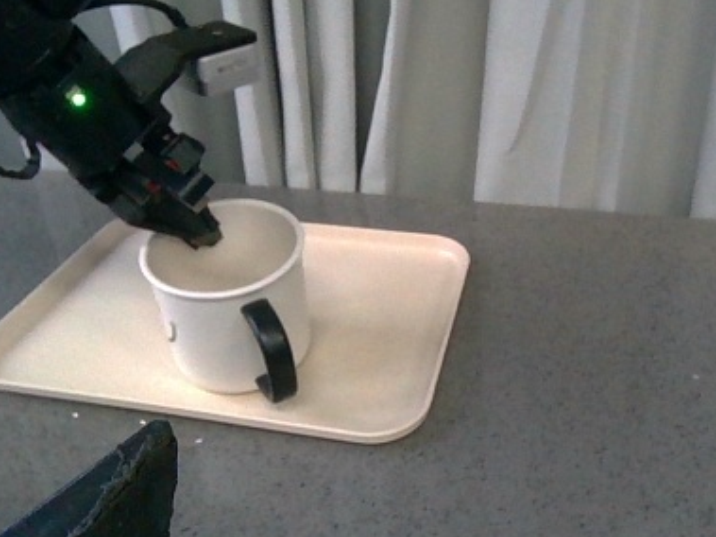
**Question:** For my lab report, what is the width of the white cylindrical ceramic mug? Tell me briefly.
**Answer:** roughly 0.085 metres

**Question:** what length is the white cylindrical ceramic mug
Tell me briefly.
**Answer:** Estimated 0.121 metres.

